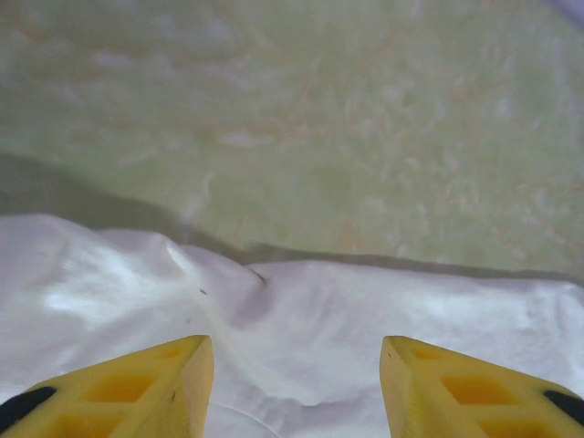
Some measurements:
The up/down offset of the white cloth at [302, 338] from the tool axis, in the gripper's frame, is 10 cm down.
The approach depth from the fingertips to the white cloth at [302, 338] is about 8 cm.
